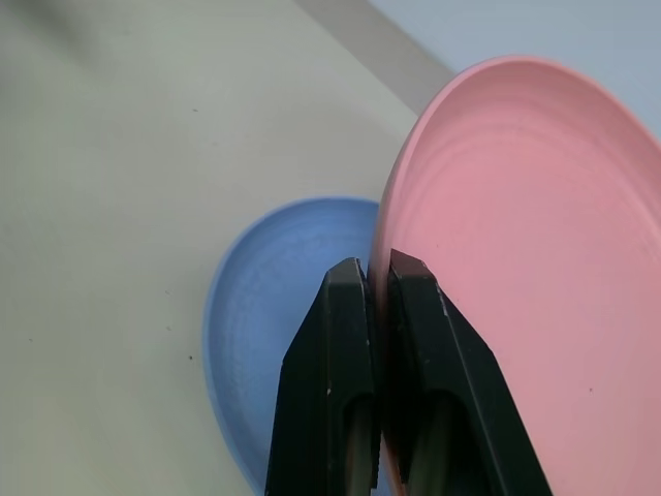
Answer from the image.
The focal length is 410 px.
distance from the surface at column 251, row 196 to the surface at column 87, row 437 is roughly 0.15 m
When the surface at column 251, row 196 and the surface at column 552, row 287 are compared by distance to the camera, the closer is the surface at column 552, row 287.
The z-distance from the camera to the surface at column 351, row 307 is 0.07 m.
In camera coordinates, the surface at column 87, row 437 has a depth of 0.14 m.
